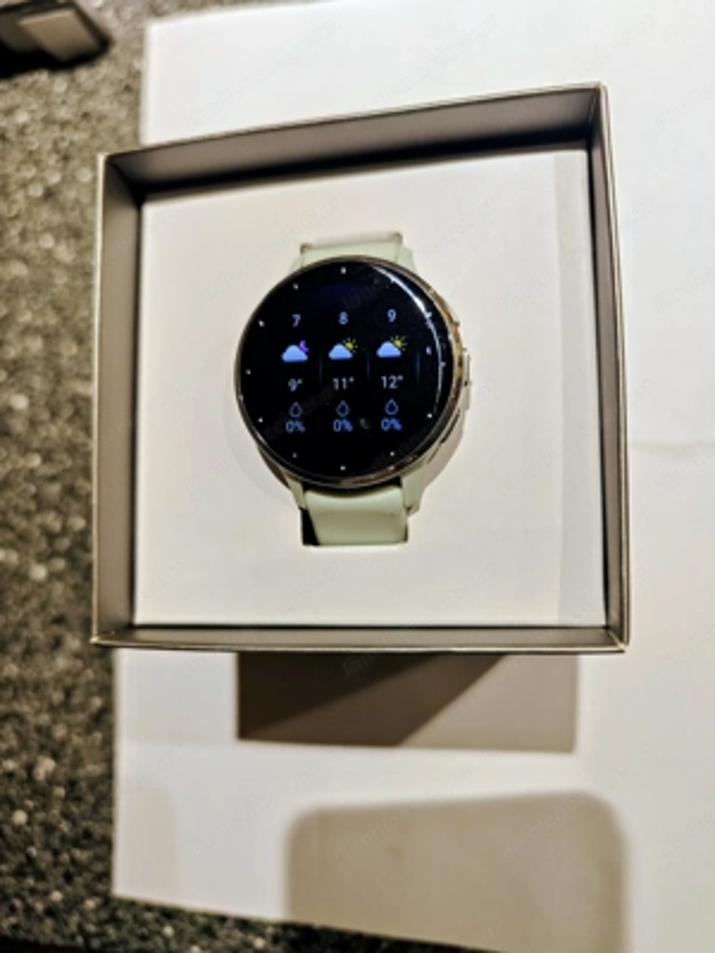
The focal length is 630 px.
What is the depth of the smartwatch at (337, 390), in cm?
13.2
